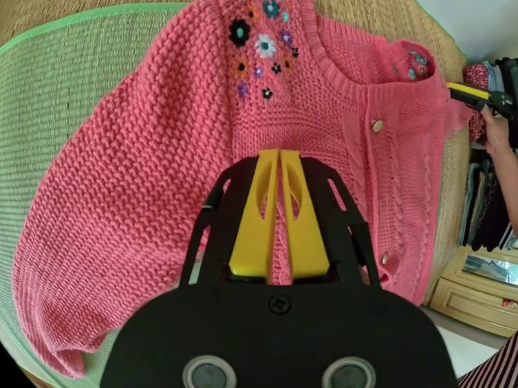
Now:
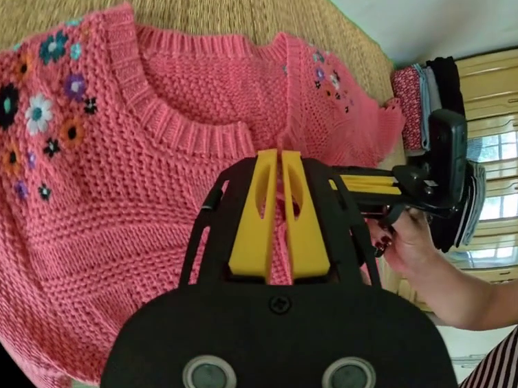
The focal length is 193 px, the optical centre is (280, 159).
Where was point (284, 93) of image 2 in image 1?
[390, 70]
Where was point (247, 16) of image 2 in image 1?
[363, 10]
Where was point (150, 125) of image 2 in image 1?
[325, 73]
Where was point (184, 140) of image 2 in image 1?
[341, 87]
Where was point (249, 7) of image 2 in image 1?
[363, 2]
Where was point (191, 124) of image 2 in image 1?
[345, 78]
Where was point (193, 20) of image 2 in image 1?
[334, 9]
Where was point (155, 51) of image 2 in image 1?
[322, 29]
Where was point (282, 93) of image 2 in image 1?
[389, 70]
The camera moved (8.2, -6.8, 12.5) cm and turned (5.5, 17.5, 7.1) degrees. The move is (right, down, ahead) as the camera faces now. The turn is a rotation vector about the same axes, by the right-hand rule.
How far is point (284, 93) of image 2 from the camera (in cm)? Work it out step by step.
Same point in image 1: (390, 70)
Lens distortion: too large to triangulate
Depth ≈ 25.9 cm
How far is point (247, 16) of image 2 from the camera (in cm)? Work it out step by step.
Same point in image 1: (363, 10)
Lens distortion: too large to triangulate
Depth ≈ 24.4 cm
